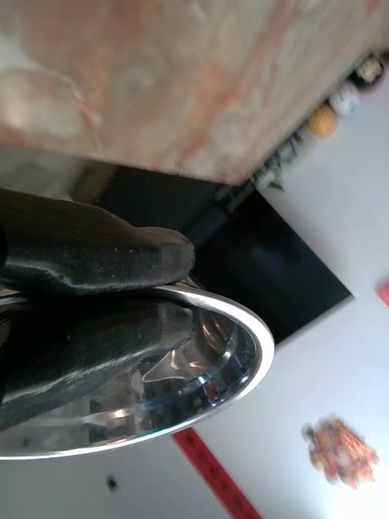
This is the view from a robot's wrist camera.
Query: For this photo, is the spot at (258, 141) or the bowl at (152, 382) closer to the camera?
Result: The bowl at (152, 382)
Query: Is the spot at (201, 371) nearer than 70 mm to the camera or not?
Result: Nope
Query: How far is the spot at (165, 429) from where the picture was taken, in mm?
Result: Roughly 182 mm
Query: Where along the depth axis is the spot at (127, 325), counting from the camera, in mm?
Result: Roughly 66 mm
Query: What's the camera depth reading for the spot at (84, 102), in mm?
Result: Roughly 303 mm
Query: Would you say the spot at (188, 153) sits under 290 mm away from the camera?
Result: Nope
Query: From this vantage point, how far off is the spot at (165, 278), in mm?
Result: Roughly 79 mm
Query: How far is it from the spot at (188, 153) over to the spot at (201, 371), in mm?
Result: Roughly 445 mm
